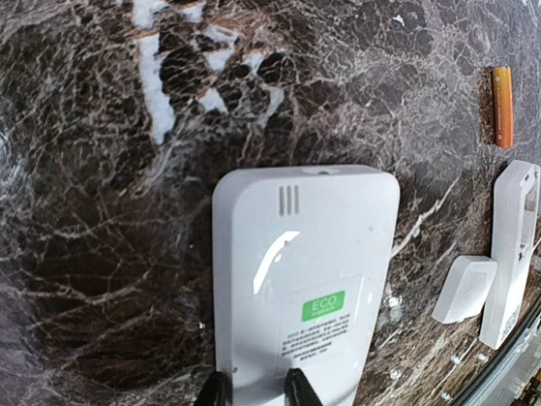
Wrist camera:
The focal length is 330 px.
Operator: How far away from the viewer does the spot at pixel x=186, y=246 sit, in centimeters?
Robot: 8.5 cm, roughly.
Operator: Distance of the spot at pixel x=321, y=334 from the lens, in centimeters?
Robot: That's 9.4 cm.
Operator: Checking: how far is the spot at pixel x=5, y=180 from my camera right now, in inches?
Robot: It's about 2.3 in away.
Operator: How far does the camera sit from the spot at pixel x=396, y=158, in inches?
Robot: 4.5 in.
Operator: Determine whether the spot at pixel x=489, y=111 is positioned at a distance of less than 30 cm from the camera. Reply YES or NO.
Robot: YES
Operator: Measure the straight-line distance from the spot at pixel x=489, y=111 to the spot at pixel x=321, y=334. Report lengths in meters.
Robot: About 0.141 m.
